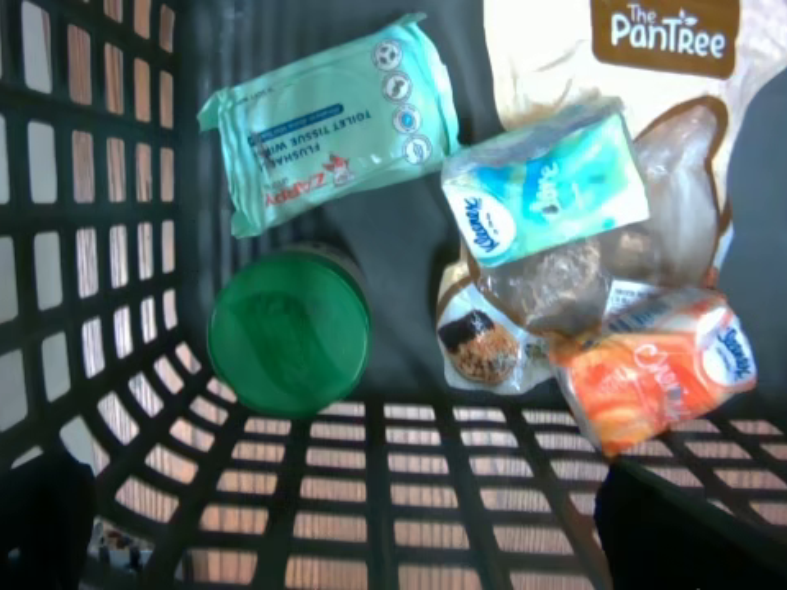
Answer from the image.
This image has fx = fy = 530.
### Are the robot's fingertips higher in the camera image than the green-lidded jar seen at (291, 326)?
No.

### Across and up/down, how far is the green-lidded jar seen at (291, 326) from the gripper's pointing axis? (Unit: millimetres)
Move 19 millimetres left and 30 millimetres down.

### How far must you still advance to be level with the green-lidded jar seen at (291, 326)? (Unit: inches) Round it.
It's 4 inches.

